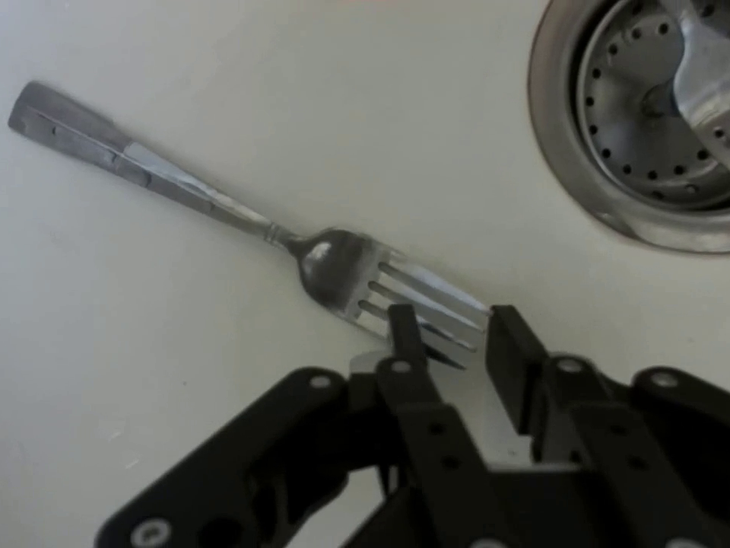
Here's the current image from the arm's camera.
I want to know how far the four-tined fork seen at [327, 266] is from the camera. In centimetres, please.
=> 19.1 cm
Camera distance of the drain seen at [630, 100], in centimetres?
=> 19.3 cm
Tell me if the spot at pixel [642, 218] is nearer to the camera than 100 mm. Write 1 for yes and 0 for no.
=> 0
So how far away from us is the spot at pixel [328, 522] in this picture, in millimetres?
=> 188 mm
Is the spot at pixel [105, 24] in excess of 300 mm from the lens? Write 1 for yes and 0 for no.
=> 0
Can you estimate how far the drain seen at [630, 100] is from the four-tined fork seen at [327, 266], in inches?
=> 4.6 in
